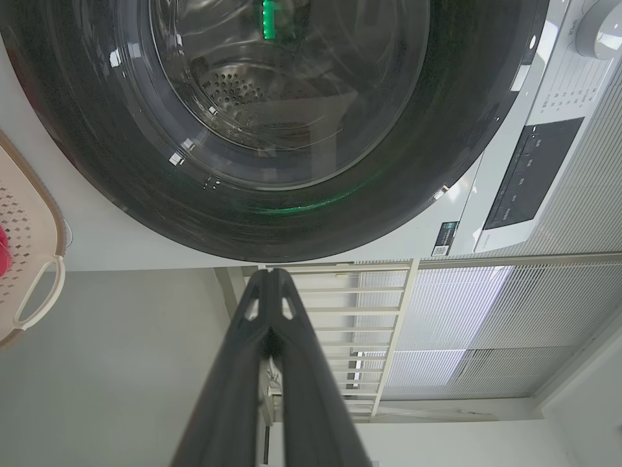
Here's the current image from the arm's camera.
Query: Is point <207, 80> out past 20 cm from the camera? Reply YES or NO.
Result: YES.
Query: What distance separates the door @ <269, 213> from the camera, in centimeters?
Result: Close to 39.1 cm.
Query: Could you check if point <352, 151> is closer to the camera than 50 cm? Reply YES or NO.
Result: YES.
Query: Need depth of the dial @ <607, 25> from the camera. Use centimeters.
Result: The camera is 33.0 cm from the dial @ <607, 25>.
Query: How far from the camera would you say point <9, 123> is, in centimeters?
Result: 30.7 cm.
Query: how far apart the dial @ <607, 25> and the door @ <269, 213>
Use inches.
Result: Around 15.7 in, point to point.
